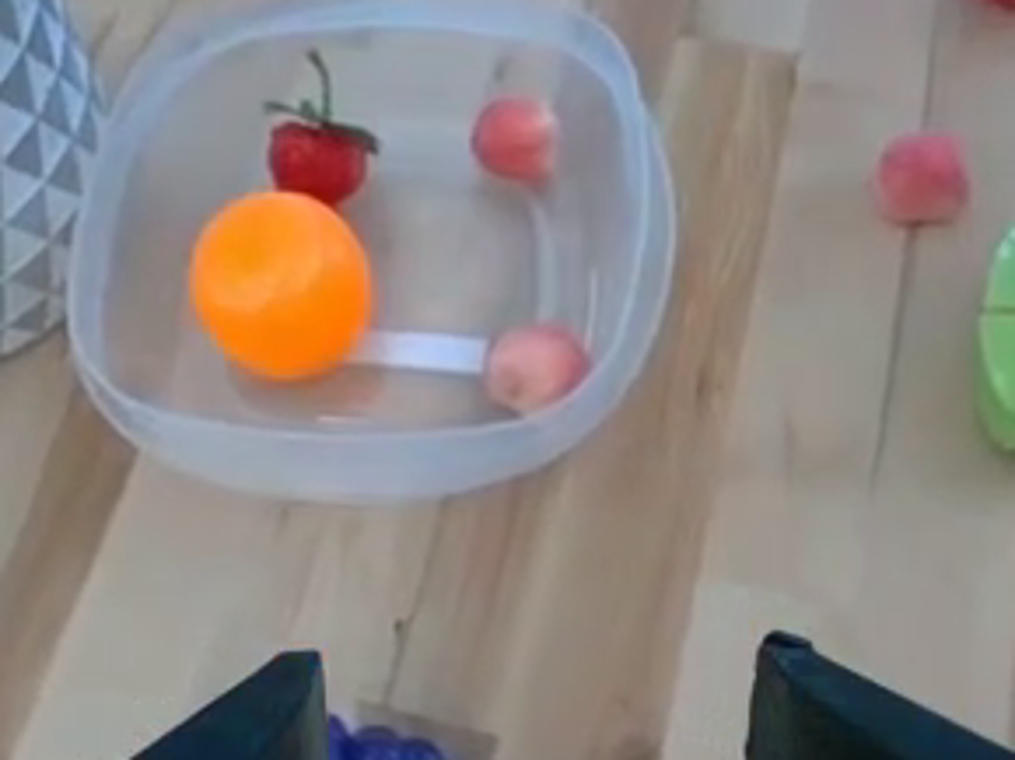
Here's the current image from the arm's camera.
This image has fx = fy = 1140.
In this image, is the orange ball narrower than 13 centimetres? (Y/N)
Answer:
Y
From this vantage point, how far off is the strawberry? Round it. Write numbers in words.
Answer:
Thirty-six centimetres
